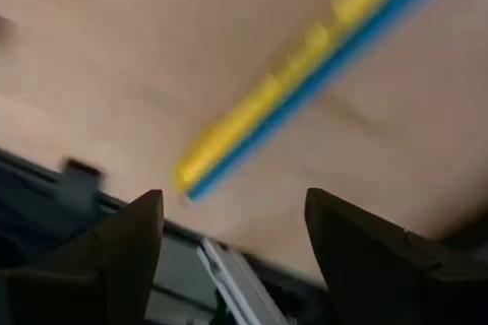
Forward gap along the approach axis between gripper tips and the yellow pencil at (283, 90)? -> It's 5.7 centimeters.
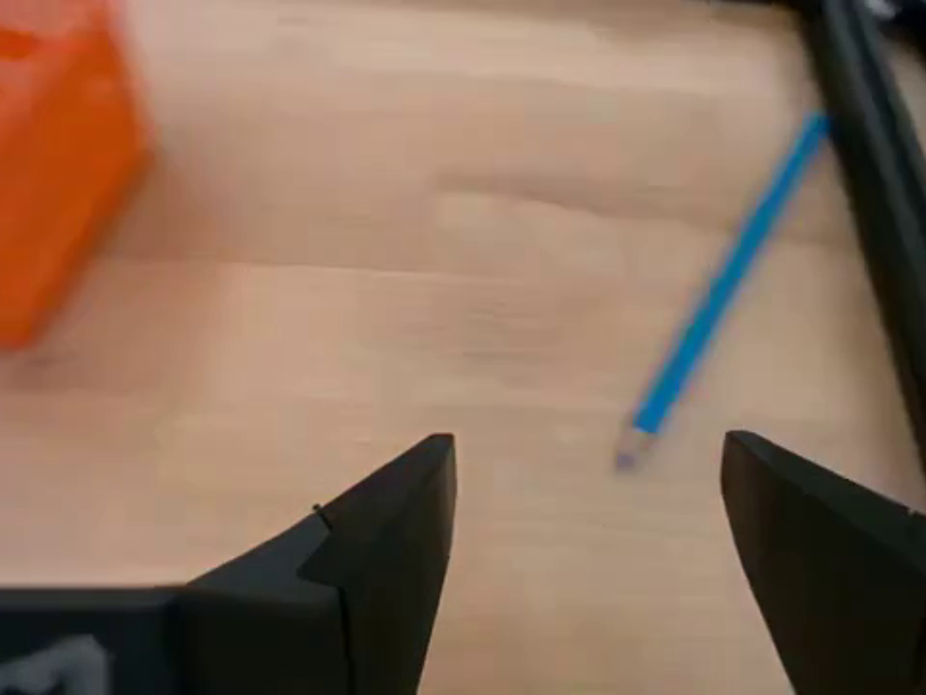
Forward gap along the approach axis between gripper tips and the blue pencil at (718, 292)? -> It's 11.6 centimeters.
